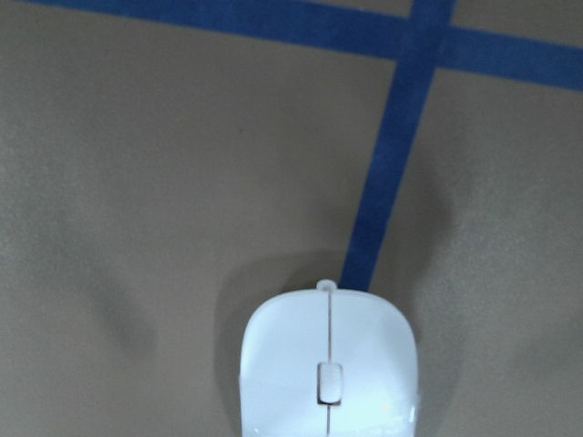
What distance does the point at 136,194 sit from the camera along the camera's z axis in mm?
127

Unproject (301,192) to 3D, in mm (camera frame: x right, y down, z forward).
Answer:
(3, -8, 125)

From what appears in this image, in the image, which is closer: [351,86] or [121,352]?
[351,86]

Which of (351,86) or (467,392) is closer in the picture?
(351,86)

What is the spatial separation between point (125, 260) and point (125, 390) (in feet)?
0.203

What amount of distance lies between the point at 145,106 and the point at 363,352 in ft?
0.311

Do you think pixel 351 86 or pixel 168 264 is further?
pixel 168 264

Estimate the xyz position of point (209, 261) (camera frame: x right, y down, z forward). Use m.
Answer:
(-0.027, 0.013, 0.138)

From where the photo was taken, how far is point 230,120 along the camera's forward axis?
11.6cm

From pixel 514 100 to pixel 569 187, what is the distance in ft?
0.108

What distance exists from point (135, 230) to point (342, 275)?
6.8 centimetres

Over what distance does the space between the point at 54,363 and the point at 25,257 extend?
4.8 cm

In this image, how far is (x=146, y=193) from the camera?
127mm

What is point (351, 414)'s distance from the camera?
0.133 m

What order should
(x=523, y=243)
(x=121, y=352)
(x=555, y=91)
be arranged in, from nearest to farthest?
(x=555, y=91), (x=523, y=243), (x=121, y=352)

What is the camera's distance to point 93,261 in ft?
0.456

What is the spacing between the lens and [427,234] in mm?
131

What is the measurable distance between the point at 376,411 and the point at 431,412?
5.0 cm

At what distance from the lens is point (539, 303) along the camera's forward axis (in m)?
0.142

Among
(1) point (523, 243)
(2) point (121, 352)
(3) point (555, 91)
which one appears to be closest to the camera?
(3) point (555, 91)

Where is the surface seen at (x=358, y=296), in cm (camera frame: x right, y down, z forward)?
(2.0, 2.3, 12.8)

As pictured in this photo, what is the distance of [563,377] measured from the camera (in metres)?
0.157

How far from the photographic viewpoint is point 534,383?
159 millimetres
